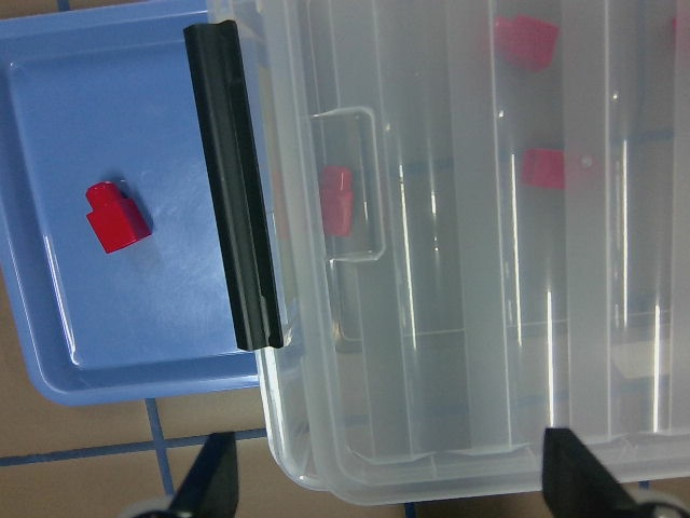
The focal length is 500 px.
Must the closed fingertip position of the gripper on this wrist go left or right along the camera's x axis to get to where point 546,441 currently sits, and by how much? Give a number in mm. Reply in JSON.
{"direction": "right", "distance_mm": 43}

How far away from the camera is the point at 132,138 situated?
43.4 centimetres

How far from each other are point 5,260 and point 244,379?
0.745ft

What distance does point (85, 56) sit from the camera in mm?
420

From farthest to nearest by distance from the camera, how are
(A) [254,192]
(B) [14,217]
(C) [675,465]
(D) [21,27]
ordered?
(B) [14,217] → (D) [21,27] → (C) [675,465] → (A) [254,192]

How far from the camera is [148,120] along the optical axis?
0.43m

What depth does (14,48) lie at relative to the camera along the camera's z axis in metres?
0.41

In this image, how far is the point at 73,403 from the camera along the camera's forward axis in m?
0.45

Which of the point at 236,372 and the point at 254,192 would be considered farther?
the point at 236,372

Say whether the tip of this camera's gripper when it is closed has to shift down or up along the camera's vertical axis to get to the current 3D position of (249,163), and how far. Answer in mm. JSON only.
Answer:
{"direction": "up", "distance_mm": 108}

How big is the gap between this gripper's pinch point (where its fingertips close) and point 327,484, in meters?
0.16

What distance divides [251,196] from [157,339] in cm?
26.2

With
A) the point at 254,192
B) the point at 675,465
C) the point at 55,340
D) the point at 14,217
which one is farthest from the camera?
the point at 55,340

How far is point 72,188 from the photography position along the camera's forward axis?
1.450ft

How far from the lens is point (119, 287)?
1.504 feet

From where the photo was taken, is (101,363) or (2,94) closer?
(2,94)

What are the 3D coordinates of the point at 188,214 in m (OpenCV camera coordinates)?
(-0.142, -0.042, 0.446)

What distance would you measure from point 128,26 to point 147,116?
0.230 feet

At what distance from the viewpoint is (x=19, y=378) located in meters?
0.48

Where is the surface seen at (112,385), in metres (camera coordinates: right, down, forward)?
(-0.214, 0.114, 0.455)

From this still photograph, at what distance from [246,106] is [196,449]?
36.6cm

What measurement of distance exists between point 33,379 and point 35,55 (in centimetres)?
28.0

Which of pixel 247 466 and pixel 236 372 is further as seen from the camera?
pixel 247 466

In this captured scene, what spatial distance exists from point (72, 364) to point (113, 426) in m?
0.07

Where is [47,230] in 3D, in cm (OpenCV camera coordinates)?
(-26.9, -2.8, 44.9)

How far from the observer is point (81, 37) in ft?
1.33

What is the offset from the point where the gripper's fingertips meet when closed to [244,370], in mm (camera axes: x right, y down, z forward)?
(-107, 42, 295)
